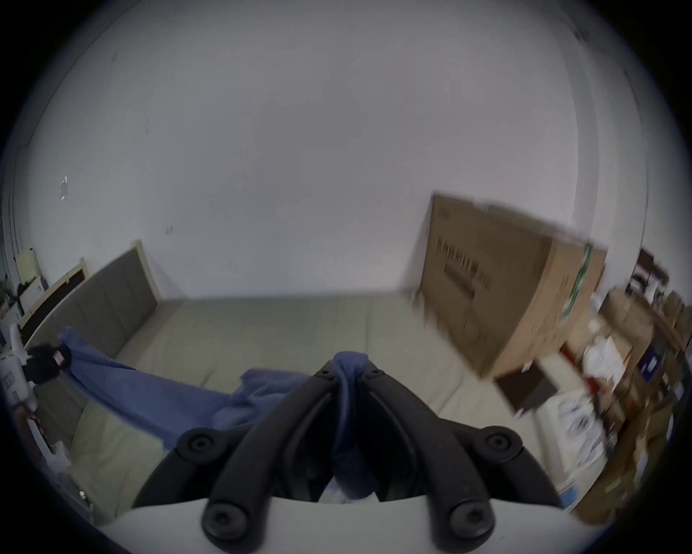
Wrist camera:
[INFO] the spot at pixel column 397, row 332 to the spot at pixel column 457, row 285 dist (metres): 0.283
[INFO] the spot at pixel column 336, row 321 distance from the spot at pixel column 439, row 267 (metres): 0.488
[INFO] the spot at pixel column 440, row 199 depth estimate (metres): 0.760
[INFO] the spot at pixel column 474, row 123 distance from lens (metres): 0.630
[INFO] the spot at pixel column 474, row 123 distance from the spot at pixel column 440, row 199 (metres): 0.435
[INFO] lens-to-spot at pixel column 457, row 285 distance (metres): 0.684
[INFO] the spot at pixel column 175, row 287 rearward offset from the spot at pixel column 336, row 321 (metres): 0.120
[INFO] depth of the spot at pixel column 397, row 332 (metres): 0.719
